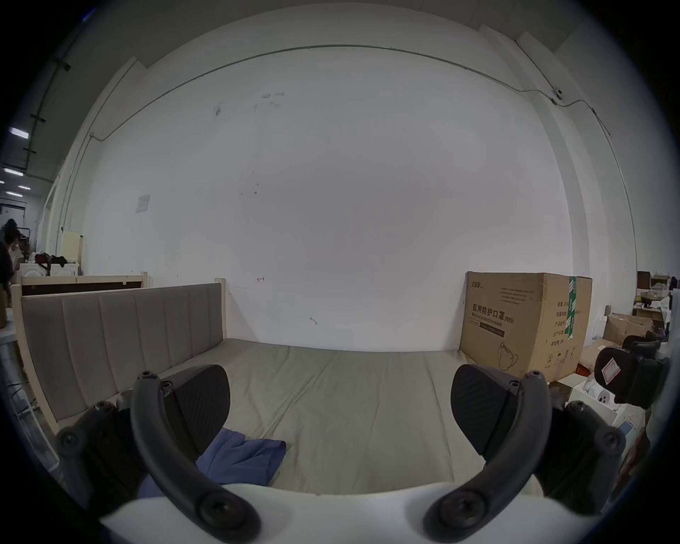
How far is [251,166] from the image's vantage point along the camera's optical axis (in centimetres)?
114.9

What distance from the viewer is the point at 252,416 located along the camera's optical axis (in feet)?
1.546

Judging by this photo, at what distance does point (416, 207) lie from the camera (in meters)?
1.114

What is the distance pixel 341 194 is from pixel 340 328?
778 millimetres

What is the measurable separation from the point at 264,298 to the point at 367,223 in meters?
0.751

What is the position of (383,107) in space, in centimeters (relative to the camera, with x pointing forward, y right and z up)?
(111.9, 31.0, 120.2)

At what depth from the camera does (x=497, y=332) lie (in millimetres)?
750

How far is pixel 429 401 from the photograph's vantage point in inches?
23.01

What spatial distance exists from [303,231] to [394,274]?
575 millimetres

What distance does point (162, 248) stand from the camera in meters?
1.176

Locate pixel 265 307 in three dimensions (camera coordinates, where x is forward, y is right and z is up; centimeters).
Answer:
(114.4, -44.6, -20.9)

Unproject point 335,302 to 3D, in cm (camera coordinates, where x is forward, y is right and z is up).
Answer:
(113.1, -2.7, -16.5)

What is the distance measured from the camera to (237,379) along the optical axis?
670 millimetres

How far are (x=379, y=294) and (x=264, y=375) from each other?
2.398 ft

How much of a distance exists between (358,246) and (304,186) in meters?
0.492

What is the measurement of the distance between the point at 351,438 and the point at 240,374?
21.10 inches

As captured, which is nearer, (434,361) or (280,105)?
(434,361)

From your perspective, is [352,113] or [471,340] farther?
[352,113]

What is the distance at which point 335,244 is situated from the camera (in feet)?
3.712

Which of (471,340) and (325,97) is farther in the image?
(325,97)

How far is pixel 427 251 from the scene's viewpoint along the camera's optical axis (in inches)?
43.83
